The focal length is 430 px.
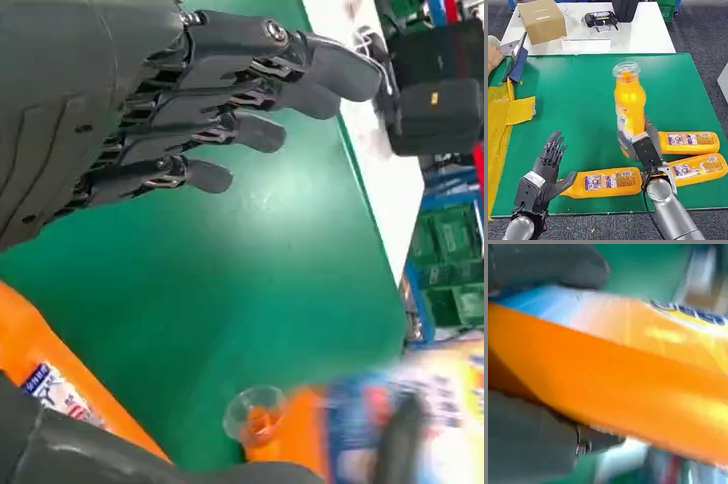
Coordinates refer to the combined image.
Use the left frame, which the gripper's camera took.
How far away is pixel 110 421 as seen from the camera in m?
0.239

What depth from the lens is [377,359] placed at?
713 mm

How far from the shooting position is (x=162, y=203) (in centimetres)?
36.1

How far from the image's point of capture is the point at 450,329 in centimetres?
263.4

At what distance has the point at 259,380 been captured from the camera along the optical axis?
1.452 ft

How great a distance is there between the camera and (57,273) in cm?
27.4

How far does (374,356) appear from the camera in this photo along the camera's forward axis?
0.704m
